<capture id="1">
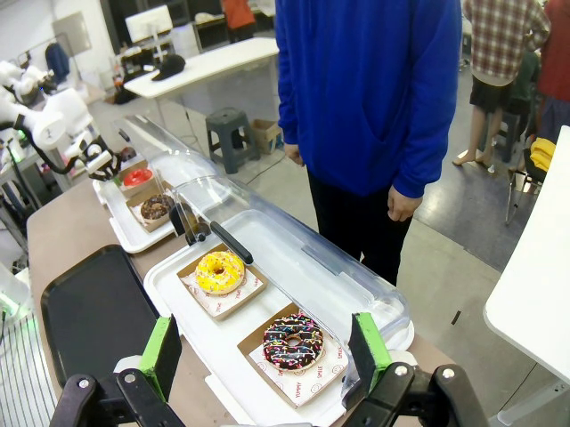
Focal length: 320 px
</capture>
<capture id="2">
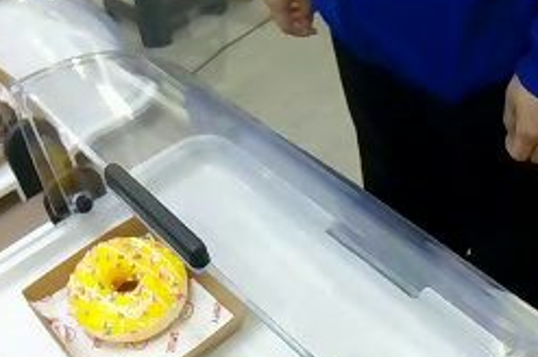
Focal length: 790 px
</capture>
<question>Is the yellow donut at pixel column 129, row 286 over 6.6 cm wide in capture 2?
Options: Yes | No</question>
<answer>Yes</answer>
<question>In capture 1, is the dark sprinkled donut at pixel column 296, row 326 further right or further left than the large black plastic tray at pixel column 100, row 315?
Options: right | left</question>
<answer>right</answer>
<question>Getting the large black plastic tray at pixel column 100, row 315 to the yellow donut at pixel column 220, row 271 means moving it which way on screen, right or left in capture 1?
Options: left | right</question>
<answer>right</answer>
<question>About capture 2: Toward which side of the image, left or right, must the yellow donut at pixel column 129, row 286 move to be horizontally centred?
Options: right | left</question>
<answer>right</answer>
